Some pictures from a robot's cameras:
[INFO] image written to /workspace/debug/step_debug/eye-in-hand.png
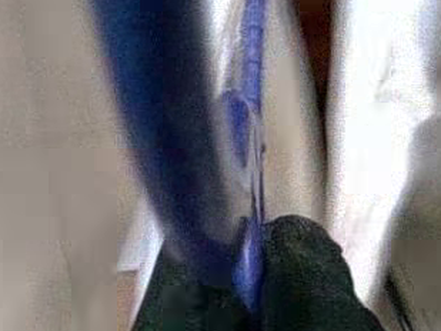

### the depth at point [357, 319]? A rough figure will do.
Roughly 7 cm

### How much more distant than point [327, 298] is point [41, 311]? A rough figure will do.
Roughly 77 cm

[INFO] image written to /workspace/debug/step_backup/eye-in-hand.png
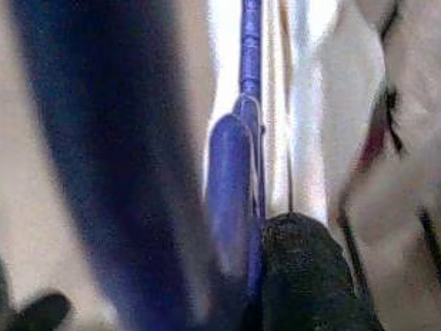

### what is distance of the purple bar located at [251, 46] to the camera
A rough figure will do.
Roughly 11 cm

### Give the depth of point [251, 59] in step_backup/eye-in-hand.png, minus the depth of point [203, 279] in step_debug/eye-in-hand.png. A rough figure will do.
4 cm

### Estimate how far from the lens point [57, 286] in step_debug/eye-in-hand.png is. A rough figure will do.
Roughly 86 cm

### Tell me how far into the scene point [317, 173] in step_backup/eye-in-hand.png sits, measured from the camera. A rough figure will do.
Roughly 11 cm

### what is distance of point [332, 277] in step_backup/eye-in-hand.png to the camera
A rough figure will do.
Roughly 7 cm

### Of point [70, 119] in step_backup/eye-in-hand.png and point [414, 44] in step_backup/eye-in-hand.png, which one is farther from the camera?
Point [414, 44] in step_backup/eye-in-hand.png

